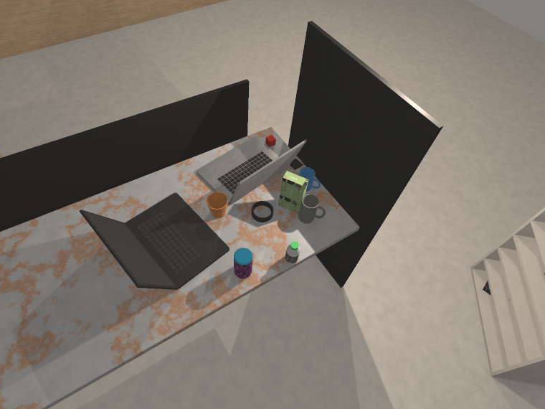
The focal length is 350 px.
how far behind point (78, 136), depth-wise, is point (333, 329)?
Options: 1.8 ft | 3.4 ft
1.8 ft
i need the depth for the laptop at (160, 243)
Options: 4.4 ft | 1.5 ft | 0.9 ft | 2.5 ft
4.4 ft
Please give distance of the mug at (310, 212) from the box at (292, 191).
0.3 ft
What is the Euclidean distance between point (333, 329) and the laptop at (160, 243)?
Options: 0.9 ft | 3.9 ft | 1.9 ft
3.9 ft
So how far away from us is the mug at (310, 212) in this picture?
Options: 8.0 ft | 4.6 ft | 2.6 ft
4.6 ft
